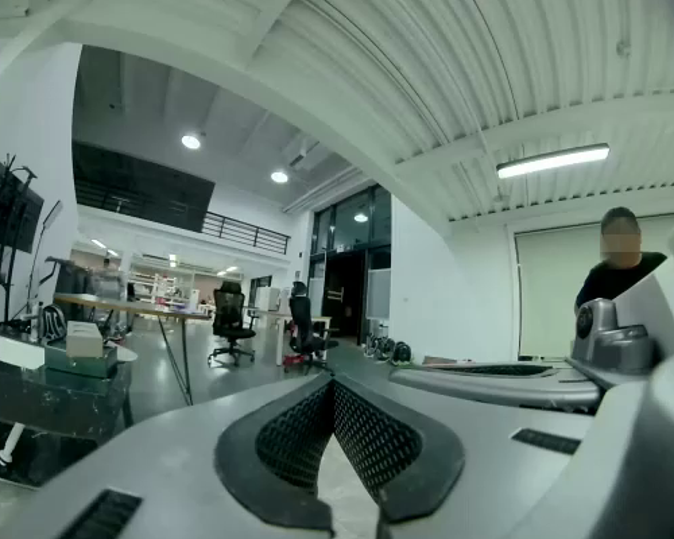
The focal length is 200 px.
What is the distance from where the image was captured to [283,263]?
8.150 meters

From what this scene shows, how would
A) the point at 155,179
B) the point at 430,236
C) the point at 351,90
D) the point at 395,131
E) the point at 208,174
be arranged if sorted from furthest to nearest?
the point at 208,174 > the point at 155,179 > the point at 430,236 > the point at 395,131 > the point at 351,90

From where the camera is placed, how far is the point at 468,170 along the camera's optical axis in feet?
7.533

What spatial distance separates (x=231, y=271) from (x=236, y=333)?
5.607 metres

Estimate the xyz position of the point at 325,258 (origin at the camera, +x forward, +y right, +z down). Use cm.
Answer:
(702.3, -39.4, -40.1)

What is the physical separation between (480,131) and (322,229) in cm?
658.5

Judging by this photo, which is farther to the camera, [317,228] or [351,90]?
[317,228]

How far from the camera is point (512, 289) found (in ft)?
9.162

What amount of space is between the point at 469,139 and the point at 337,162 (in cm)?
494.8

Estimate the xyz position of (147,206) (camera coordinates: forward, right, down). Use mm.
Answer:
(4762, -5844, -2005)

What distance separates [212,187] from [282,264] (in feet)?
13.041

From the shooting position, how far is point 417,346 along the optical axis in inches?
148.90

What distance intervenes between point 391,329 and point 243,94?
451.4 cm

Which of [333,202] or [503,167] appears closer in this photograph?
[503,167]

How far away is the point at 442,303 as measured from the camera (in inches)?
143.00

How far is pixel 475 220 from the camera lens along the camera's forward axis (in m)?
3.366

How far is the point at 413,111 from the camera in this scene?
5.233 feet

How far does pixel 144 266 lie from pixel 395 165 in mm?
7371

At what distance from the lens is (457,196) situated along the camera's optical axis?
2892 millimetres

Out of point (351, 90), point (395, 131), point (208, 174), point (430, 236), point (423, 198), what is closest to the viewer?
point (351, 90)

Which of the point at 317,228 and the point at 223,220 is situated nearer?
the point at 223,220

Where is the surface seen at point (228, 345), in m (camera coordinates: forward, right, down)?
(3.415, -2.049, 1.442)

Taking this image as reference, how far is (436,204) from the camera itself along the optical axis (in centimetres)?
317.7
